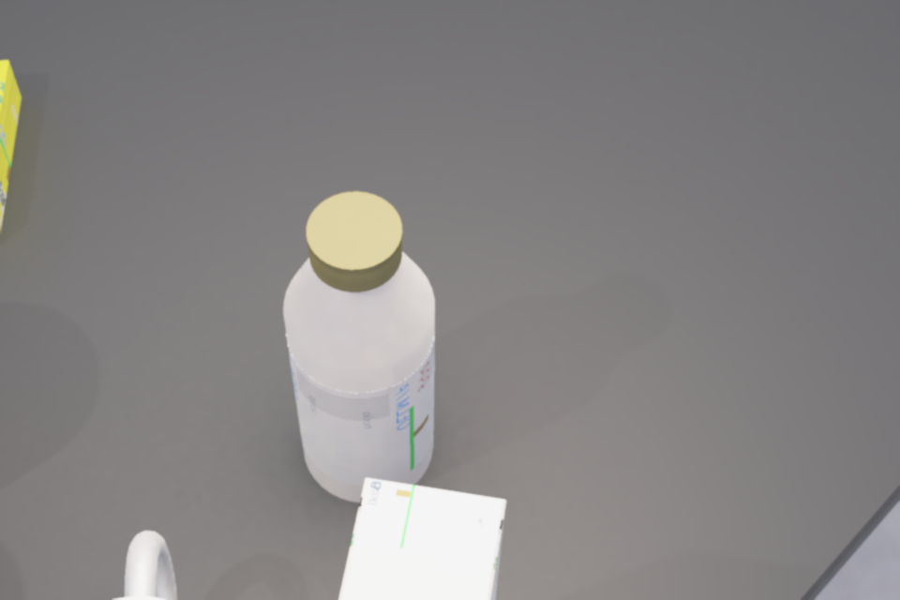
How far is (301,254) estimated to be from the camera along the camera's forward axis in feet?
2.086

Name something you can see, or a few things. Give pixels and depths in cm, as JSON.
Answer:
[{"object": "bottle", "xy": [361, 349], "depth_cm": 48.3}]

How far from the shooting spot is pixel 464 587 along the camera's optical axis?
391mm

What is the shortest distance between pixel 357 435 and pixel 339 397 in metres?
0.027

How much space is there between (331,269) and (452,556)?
4.24 inches

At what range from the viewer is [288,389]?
599mm

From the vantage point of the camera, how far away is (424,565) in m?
0.394

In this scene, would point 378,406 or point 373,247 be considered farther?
point 378,406

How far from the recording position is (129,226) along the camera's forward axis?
64.2cm

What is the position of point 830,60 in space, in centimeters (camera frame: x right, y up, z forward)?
(18.0, 11.3, 70.1)

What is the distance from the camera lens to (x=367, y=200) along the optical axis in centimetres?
47.2

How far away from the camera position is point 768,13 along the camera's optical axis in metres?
0.717

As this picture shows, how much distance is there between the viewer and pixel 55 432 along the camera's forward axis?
58.7 centimetres

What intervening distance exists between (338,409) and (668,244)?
196 millimetres

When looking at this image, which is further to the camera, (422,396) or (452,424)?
(452,424)

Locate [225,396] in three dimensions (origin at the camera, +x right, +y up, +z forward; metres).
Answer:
(-0.090, -0.039, 0.597)

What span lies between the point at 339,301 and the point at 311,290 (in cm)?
1.2

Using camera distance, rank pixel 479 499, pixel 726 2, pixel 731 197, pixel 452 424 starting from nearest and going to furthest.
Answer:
pixel 479 499
pixel 452 424
pixel 731 197
pixel 726 2
